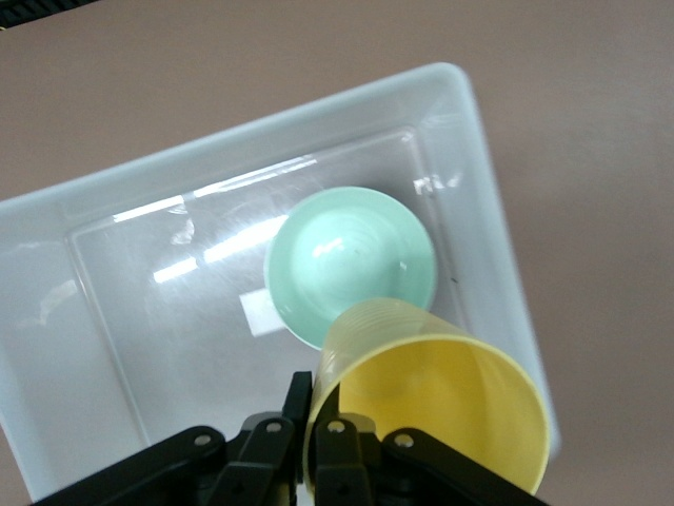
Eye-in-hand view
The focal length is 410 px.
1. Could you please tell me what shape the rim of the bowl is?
The rim of the bowl is round.
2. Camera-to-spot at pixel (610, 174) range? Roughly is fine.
approx. 323 mm
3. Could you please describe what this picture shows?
A black robotic gripper holds a yellow cup over a translucent white plastic bin that has a mint-green bowl inside, all on a brownish surface.
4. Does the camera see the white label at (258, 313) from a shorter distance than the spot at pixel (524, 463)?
no
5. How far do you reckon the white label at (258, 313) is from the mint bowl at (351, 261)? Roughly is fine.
approx. 88 mm
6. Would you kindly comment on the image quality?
Slightly soft and grainy, with bright reflections.
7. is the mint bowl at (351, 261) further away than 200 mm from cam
yes
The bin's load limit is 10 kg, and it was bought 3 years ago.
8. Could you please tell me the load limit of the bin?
The bin's load limit is 10 kg.
